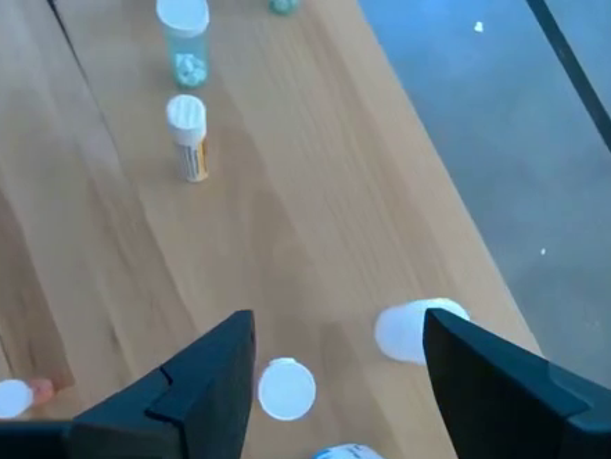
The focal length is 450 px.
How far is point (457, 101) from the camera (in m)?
1.496
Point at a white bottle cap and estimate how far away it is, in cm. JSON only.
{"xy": [186, 108], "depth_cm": 21.0}
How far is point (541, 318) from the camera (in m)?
1.403
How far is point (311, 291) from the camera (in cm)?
27.7
